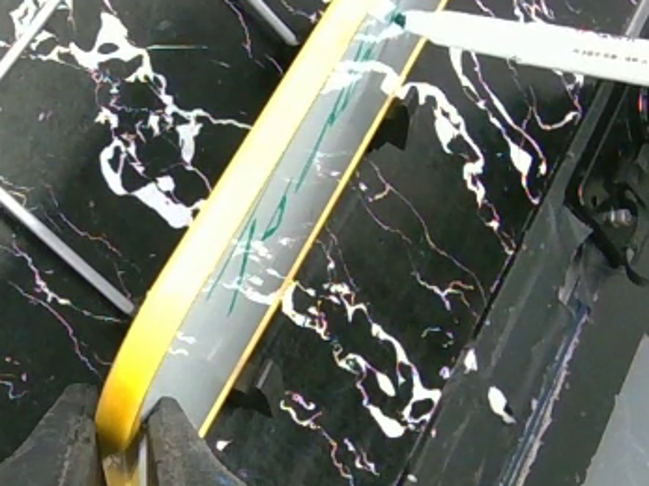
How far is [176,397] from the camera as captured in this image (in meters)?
0.140

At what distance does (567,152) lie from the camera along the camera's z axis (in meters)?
0.523

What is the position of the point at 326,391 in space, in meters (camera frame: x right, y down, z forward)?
(0.000, 0.069, 0.380)

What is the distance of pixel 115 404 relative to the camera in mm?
108

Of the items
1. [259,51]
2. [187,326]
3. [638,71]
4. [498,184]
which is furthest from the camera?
[498,184]

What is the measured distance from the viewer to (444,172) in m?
0.450

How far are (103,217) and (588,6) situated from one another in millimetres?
364

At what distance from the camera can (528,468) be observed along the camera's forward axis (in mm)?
470

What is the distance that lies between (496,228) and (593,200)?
82 mm

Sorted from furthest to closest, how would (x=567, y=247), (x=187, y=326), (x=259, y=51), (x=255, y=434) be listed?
(x=567, y=247) > (x=259, y=51) > (x=255, y=434) > (x=187, y=326)

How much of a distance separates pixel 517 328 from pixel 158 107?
245 millimetres

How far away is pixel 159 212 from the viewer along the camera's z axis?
33.1cm

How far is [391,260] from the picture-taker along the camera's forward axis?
0.417 meters

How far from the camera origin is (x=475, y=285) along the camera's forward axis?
18.03 inches

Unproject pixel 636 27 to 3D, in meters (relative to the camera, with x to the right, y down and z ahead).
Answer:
(0.193, -0.136, 0.586)

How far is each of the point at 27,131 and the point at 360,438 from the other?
0.688 feet

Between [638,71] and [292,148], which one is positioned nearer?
[292,148]

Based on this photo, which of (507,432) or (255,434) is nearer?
(255,434)

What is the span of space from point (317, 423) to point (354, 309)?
2.29 inches

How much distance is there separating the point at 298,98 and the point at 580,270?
0.424 metres

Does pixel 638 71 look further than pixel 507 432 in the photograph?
No

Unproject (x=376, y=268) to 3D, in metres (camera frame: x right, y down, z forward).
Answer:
(0.023, 0.013, 0.410)

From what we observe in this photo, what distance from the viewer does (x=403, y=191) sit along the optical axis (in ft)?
1.404
